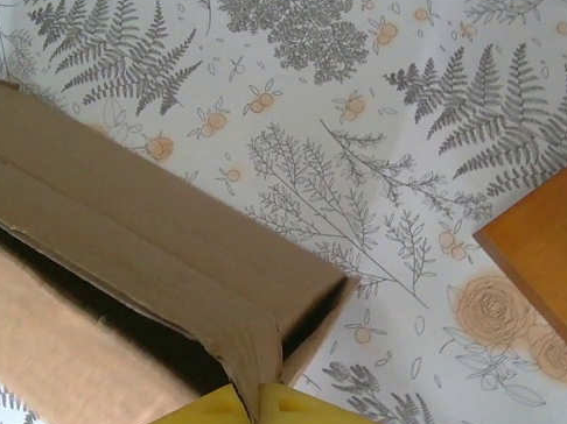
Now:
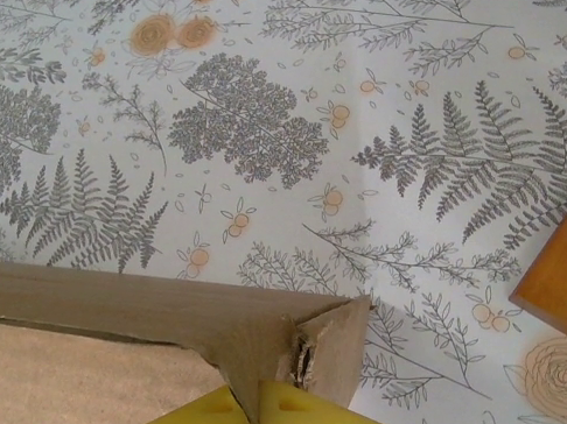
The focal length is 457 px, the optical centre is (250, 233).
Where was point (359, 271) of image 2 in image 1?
[356, 176]
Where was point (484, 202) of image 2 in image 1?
[484, 150]
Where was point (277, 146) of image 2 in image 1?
[320, 42]
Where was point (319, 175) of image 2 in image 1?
[349, 81]
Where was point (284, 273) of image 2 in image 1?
[290, 157]
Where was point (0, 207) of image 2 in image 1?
[32, 15]
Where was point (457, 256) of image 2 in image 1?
[444, 188]
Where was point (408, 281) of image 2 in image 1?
[396, 196]
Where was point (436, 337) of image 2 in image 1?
[402, 248]
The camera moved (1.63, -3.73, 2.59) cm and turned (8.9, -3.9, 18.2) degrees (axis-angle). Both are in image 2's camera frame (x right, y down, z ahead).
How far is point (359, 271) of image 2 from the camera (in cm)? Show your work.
Same point in image 1: (356, 176)
Lens distortion: small
Corrected for the turn = (356, 176) rotated by (-8.9, 3.9, -18.2) degrees = (375, 211)
Parallax in y = 211 - 271 = -60 px
Pixels from centre = 211 - 233 = -22 px
Depth = (focal length * move down - pixels from centre * move ahead) / parallax = (457 * (-3.73) - (-22) * 2.59) / (-60) = (-1704.61 - (-56.98)) / (-60) = -1647.63 / (-60) = 27.5 cm
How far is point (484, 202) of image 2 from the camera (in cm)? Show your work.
Same point in image 1: (484, 150)
Lens distortion: small
Corrected for the turn = (484, 150) rotated by (-8.9, 3.9, -18.2) degrees = (490, 145)
Parallax in y = 145 - 202 = -57 px
Pixels from centre = 145 - 233 = -88 px
Depth = (focal length * move down - pixels from centre * move ahead) / parallax = (457 * (-3.73) - (-88) * 2.59) / (-57) = (-1704.61 - (-227.92)) / (-57) = -1476.69 / (-57) = 25.9 cm
